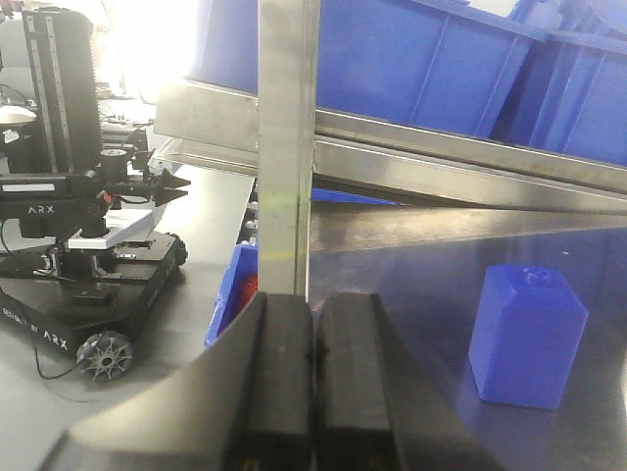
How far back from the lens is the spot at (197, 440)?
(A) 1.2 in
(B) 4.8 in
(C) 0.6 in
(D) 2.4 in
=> (D) 2.4 in
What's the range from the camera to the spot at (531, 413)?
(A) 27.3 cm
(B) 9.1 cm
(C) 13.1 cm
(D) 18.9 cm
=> (A) 27.3 cm
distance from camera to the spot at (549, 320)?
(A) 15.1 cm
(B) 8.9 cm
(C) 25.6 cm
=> (C) 25.6 cm
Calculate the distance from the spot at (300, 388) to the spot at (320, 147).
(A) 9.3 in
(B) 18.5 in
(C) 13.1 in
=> (B) 18.5 in
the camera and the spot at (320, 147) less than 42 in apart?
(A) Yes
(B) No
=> (A) Yes
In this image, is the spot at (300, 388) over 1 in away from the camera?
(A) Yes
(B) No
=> (A) Yes
